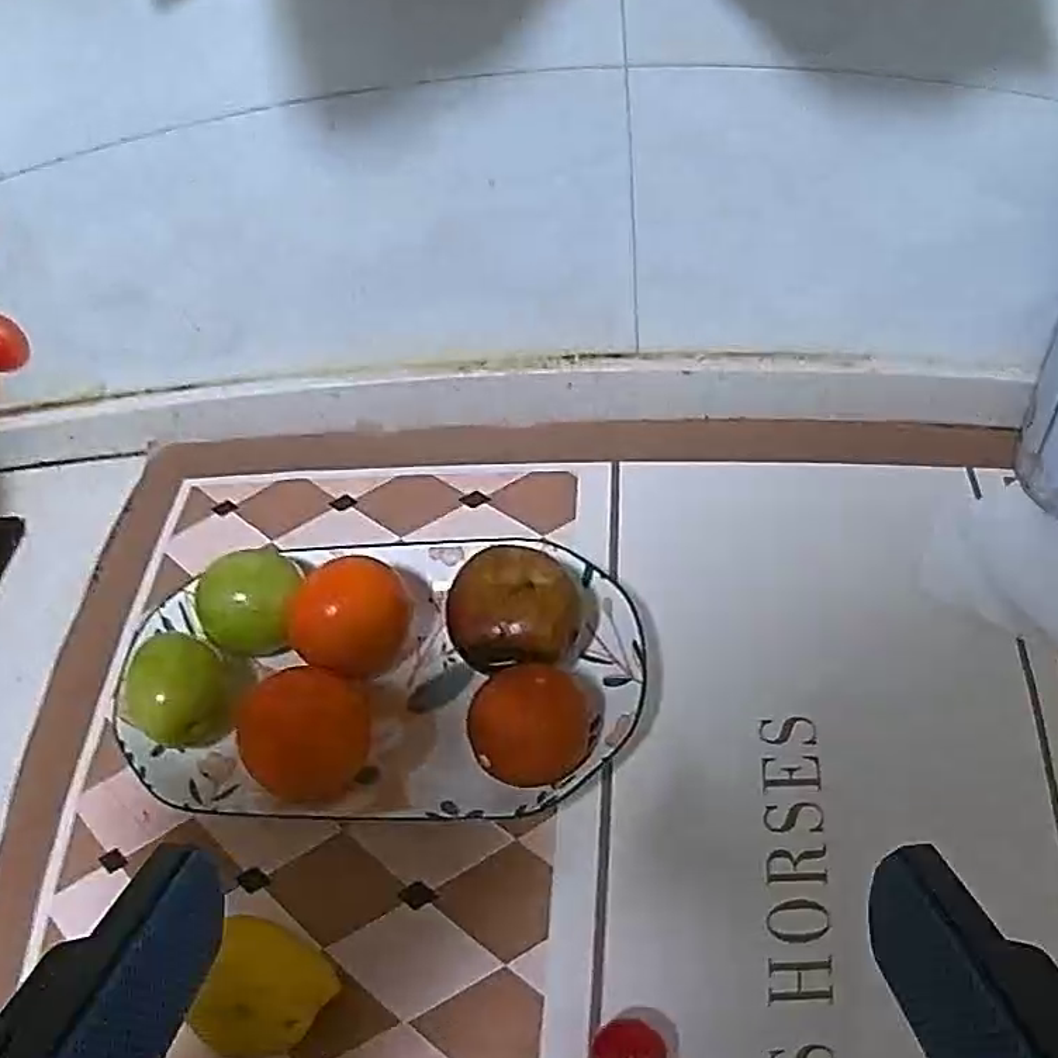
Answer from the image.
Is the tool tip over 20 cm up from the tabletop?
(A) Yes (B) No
A
